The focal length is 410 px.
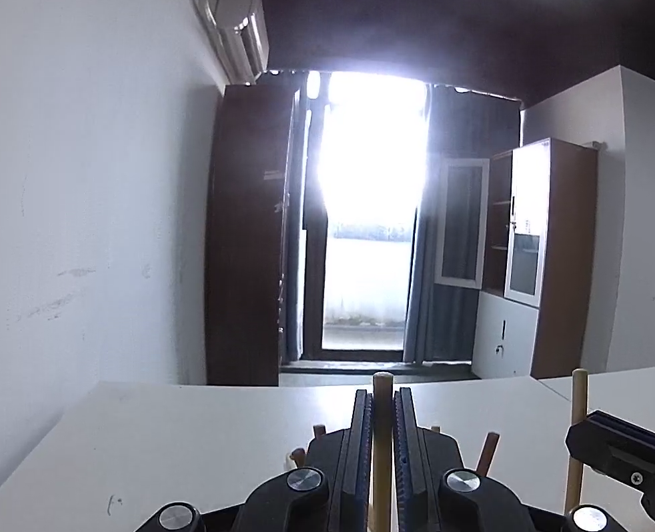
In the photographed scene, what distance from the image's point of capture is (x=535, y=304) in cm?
208.4

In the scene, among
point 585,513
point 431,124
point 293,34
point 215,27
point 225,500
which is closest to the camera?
point 585,513

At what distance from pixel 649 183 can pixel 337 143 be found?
2212mm

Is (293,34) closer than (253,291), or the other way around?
(253,291)

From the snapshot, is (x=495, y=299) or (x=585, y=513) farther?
(x=495, y=299)

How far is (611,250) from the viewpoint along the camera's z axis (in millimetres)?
1879

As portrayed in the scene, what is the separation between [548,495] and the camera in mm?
468

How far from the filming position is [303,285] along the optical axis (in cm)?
309.3

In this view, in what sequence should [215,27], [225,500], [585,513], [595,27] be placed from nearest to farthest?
[585,513], [225,500], [215,27], [595,27]

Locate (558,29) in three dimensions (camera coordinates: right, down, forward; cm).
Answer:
(143.6, -161.8, 204.9)

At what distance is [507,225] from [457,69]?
1259 mm

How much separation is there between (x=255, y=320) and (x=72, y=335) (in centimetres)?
137.4

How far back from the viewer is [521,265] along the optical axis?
2272 millimetres

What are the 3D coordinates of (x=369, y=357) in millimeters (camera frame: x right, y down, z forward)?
(325, 707, 3124)

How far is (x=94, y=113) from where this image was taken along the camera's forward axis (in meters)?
0.863

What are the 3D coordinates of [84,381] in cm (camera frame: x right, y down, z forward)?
(-62.3, 26.8, 87.2)

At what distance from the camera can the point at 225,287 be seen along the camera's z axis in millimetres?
2158

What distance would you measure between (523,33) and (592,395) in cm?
244.2

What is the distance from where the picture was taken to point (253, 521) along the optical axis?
0.208 feet

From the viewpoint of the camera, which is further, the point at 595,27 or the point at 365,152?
the point at 365,152

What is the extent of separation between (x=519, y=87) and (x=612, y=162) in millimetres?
1228

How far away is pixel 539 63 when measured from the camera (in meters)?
2.461

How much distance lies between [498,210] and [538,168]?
51.0 centimetres
